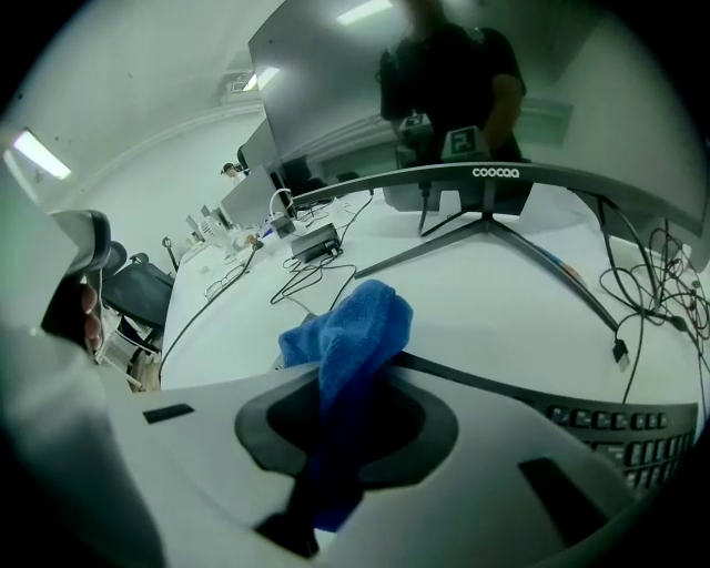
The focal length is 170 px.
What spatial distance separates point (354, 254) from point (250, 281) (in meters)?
0.256

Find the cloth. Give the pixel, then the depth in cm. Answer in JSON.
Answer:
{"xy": [358, 321], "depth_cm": 9.6}

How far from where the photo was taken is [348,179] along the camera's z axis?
0.671 feet

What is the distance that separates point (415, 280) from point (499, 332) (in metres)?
0.110

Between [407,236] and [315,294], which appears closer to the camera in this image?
[315,294]

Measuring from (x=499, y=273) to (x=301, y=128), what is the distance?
32.9 cm

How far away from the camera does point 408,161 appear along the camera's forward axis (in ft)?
0.501

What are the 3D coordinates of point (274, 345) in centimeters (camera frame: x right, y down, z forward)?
(-10.0, 8.2, 19.3)

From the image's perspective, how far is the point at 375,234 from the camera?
332mm

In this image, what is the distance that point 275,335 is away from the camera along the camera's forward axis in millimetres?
205

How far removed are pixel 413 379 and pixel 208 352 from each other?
0.315 m

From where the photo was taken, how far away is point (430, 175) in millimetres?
148

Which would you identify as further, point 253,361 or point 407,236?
point 407,236

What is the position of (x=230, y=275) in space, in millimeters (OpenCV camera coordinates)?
(-361, -15, 427)

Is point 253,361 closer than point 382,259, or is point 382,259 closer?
point 253,361

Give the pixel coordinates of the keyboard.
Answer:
(628, 434)

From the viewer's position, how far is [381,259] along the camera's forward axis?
26.2 centimetres

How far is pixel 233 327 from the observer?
246 mm

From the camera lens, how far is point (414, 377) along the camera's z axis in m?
0.080
